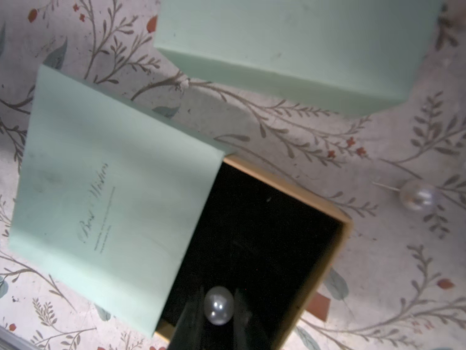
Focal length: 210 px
Input: Does the mint cardboard box located at (113, 180) sit on the left-hand side of the gripper in this picture? Reply YES or NO.
Output: YES.
Input: Teleop check — nudging the hand 1 centimetre forward, would it still be short of the mint cardboard box located at (113, 180)? Reply YES or NO.
Output: YES.
Input: For the tool to point directly at the mint cardboard box located at (113, 180), does it move up or down in the camera picture?
Output: up
